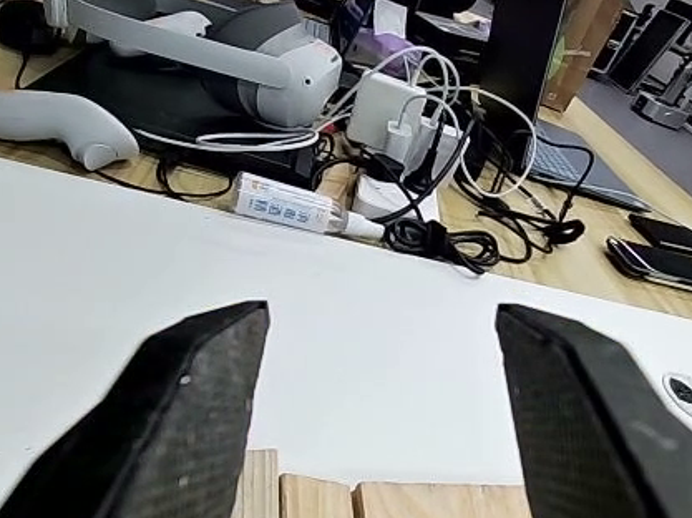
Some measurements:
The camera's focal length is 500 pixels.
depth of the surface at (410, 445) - 296mm
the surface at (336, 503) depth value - 232mm
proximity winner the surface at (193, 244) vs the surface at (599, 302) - the surface at (193, 244)
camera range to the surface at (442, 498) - 243mm
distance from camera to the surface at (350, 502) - 234mm
